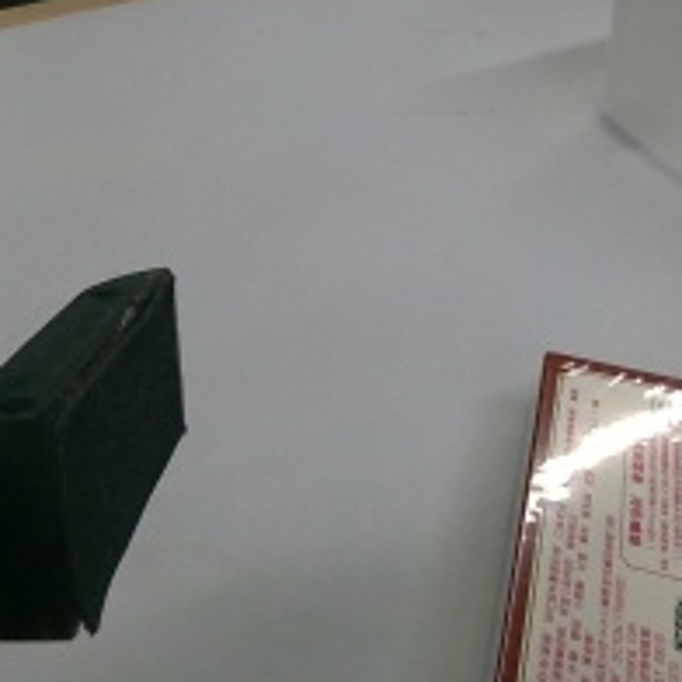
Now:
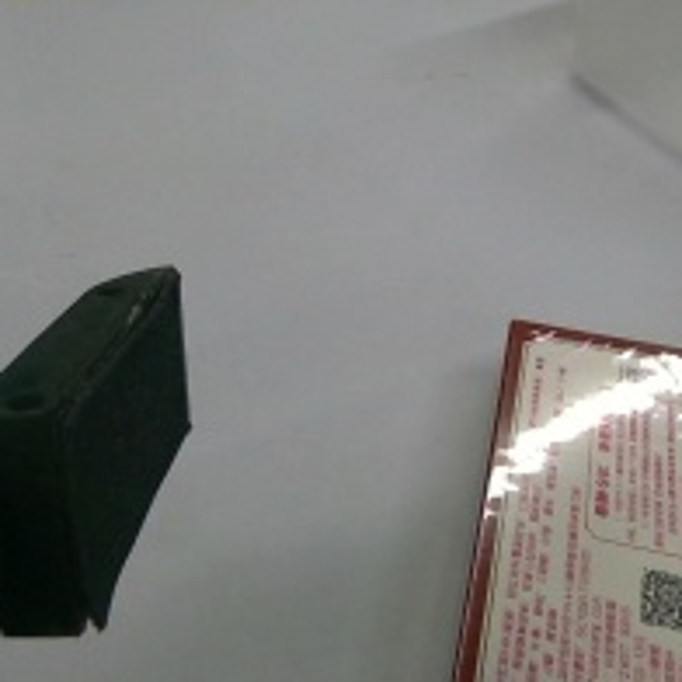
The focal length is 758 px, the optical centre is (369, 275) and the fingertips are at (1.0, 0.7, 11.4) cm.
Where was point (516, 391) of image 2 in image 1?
[551, 421]
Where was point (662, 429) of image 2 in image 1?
out of view
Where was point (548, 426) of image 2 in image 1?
[582, 455]
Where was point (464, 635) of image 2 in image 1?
[503, 656]
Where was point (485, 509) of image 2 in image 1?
[522, 534]
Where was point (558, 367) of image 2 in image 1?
[591, 399]
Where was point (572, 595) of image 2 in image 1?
[607, 621]
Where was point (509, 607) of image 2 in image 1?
[547, 631]
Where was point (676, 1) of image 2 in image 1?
out of view
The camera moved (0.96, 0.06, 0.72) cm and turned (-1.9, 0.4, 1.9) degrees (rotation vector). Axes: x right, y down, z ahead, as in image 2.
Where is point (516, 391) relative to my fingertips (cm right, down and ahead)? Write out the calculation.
Match in image 1: (551, 421)
Lens distortion: small
Without the rotation = (551, 421) rotated by (1.9, -0.4, -1.9) degrees = (549, 389)
Disparity in x = 549 − 516 = 33 px
Pixels from centre = 549 − 369 = 180 px
Depth = (focal length × move right − pixels from centre × move ahead) ÷ disparity = (758 × 0.96 − 180 × 0.72) ÷ 33 = (727.68 − 129.6) ÷ 33 = 598.08 ÷ 33 = 18.1 cm
Right of the camera = (x − centre x) × depth ÷ focal length = (516 − 369) × 18.1 ÷ 758 = 3.5 cm
Down from the camera = (y − centre y) × depth ÷ focal length = (391 − 275) × 18.1 ÷ 758 = 2.8 cm
From the fingertips = (right, down, depth) − fingertips = (3.5, 2.8, 18.1) − (1.0, 0.7, 11.4) = (2.5, 2.1, 6.7) cm
Between the fingers? no
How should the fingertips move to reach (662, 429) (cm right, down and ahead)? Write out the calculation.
Match in image 1: out of view, so can't triangulate
Depth by eye ≈ 17.3 cm
Right of the camera = (x − centre x) × depth ÷ focal length = (662 − 369) × 17.3 ÷ 758 = 6.7 cm
Down from the camera = (y − centre y) × depth ÷ focal length = (429 − 275) × 17.3 ÷ 758 = 3.5 cm
From the fingertips = (right, down, depth) − fingertips = (6.7, 3.5, 17.3) − (1.0, 0.7, 11.4) = (5.7, 2.8, 5.9) cm
Between the fingers? no
